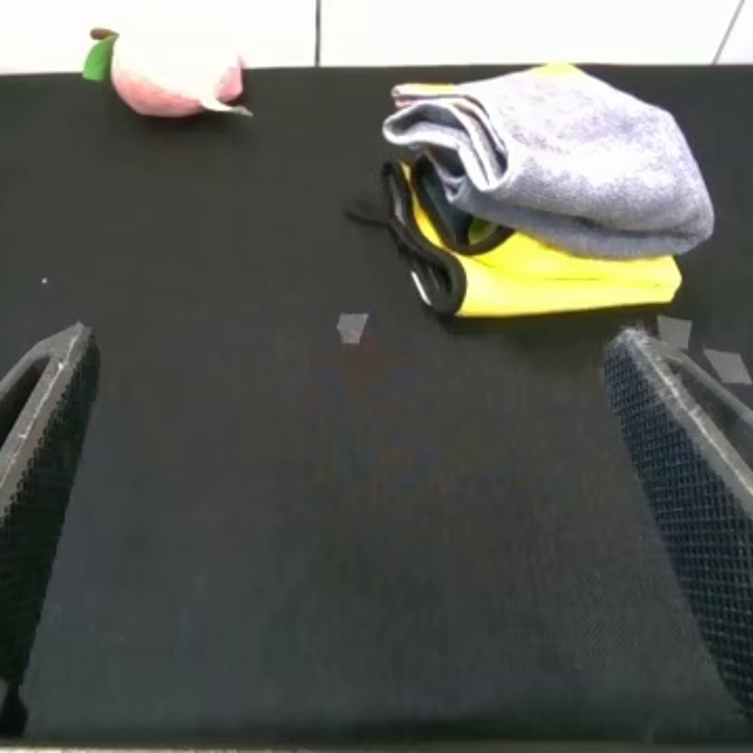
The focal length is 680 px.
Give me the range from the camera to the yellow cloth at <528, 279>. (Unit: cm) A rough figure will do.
42 centimeters, roughly.
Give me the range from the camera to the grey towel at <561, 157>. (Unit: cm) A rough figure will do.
40 centimeters, roughly.
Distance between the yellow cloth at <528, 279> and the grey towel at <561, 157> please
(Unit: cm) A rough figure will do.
~7 centimeters
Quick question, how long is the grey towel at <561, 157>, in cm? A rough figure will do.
22 centimeters.
